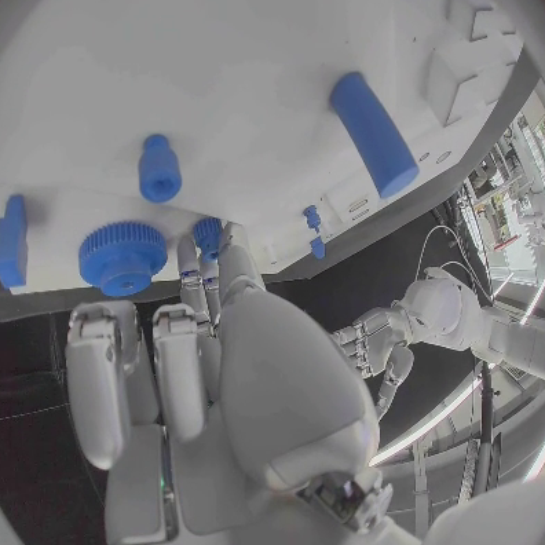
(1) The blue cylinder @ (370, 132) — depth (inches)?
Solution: ~2.5 inches
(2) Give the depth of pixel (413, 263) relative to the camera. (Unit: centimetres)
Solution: ~74.7 centimetres
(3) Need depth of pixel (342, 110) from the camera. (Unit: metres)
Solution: ~0.070 metres
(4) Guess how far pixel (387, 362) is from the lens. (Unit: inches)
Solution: ~10.3 inches
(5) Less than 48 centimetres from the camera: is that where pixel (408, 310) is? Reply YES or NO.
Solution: YES
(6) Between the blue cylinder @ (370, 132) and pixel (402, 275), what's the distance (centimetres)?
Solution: ~91.6 centimetres
